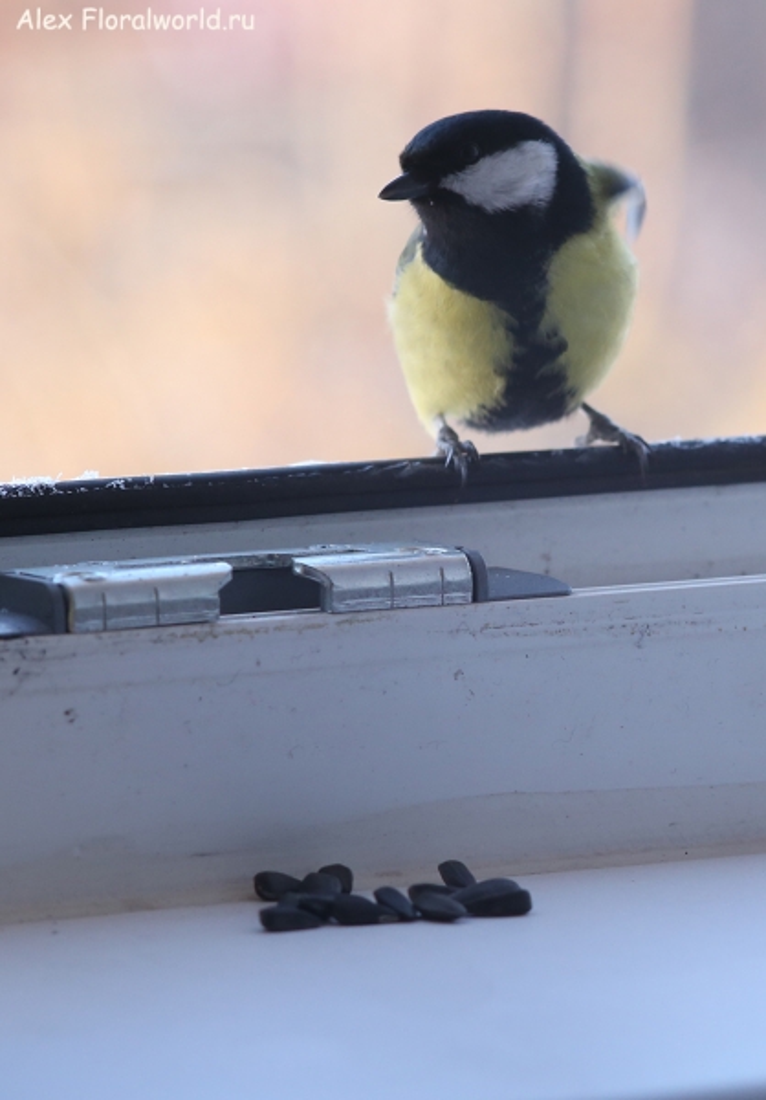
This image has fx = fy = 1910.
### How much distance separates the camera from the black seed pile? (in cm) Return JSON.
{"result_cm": 32.7}

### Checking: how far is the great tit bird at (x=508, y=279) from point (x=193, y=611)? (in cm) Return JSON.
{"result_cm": 12.6}

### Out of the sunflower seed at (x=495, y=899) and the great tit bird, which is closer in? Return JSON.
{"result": "sunflower seed"}

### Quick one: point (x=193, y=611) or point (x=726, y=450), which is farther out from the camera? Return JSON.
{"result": "point (x=726, y=450)"}

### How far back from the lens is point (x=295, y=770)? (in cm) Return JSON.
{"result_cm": 33.9}

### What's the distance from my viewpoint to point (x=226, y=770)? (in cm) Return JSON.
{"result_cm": 33.7}

